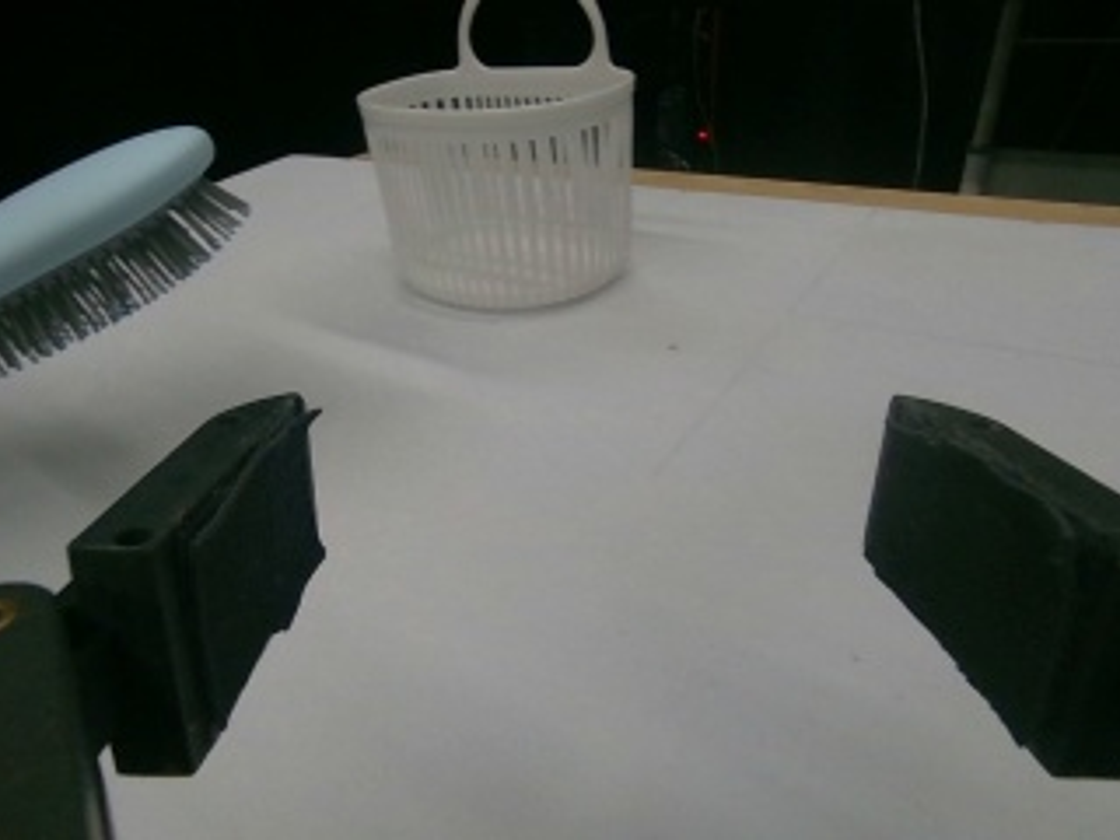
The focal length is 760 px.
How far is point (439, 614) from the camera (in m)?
0.207
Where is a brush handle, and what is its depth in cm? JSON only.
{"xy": [75, 211], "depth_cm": 22.2}
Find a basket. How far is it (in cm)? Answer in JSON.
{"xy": [498, 145], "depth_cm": 31.3}
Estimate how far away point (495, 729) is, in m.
0.176
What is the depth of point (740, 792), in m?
0.157
